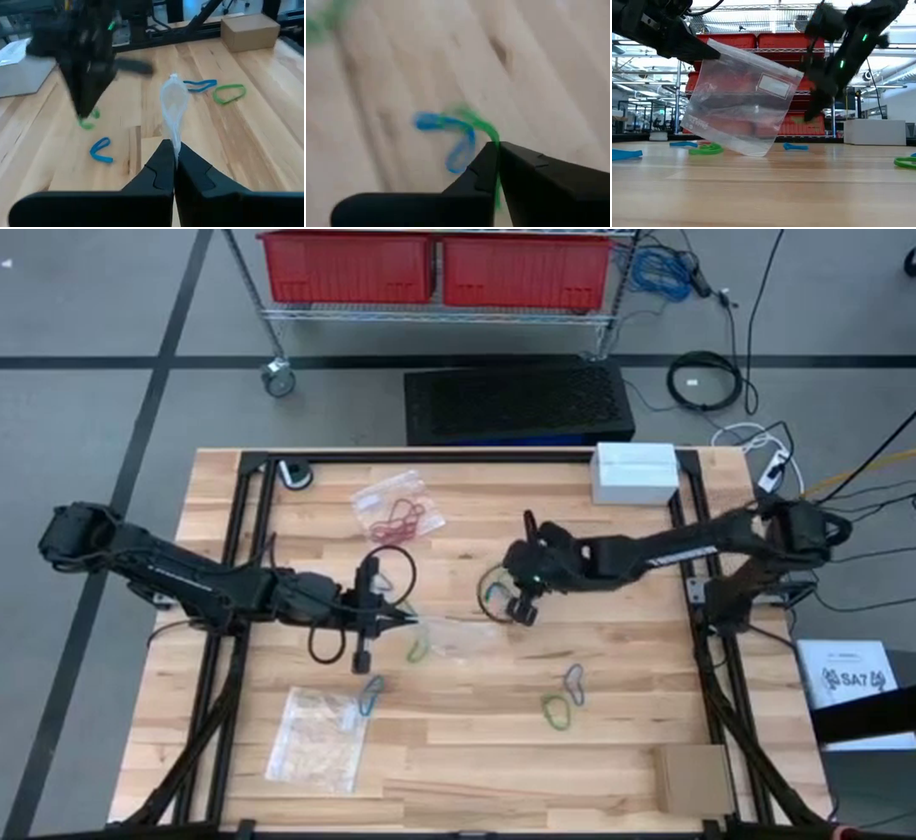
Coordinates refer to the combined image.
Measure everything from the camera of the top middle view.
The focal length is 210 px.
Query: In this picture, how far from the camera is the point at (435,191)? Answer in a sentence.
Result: Relative to the camera, the point at (435,191) sits at a depth of 156 millimeters.
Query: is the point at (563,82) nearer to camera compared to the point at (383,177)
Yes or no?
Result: No.
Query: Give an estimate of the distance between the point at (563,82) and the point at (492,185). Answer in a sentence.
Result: The direct distance between the point at (563,82) and the point at (492,185) works out to 161 millimeters.
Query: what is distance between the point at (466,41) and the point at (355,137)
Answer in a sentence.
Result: The point at (355,137) lies at a distance from the point at (466,41) of about 128 millimeters.
